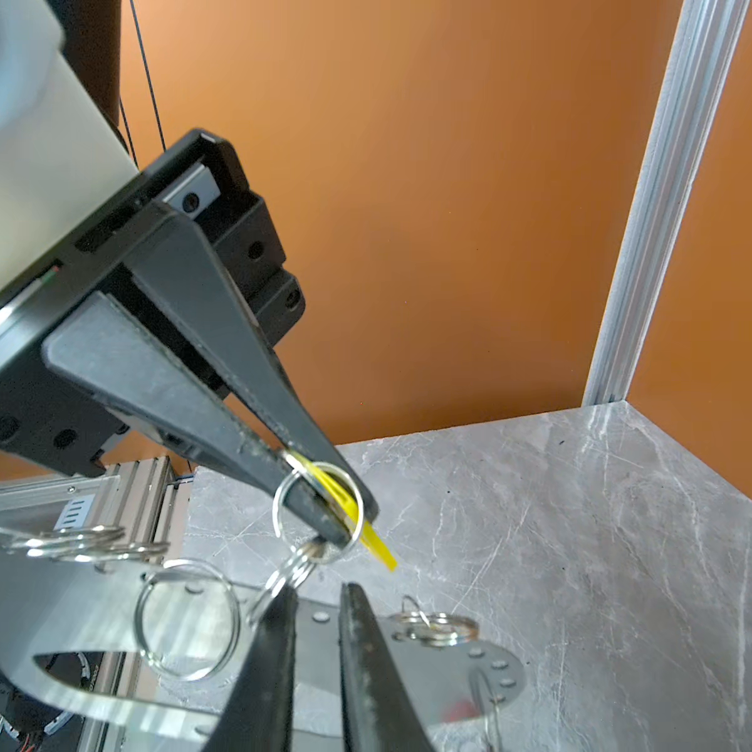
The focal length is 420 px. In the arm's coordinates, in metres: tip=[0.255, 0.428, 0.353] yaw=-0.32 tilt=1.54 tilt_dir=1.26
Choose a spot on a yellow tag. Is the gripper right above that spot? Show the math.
Yellow tag: at (340, 494)
Where the gripper would land: (311, 604)
Error right in the picture ≈ 0.008 m
Error up in the picture ≈ 0.007 m
Picture right, in the arm's axes = (cos(yaw), sin(yaw)) = (cos(-0.32), sin(-0.32)) = (0.949, -0.315)
Picture up, in the arm's axes = (-sin(yaw), cos(yaw)) = (0.315, 0.949)
Move = error right · picture right + error up · picture up = 0.008 · (0.949, -0.315) + 0.007 · (0.315, 0.949) = (0.010, 0.004) m
Target = tip + move = (0.255, 0.428) + (0.010, 0.004) = (0.265, 0.432) m
Length of the move = √(0.010² + 0.004²) = 0.011 m
Lined up (within 0.02 m)? 0.011 < 0.02, so yes
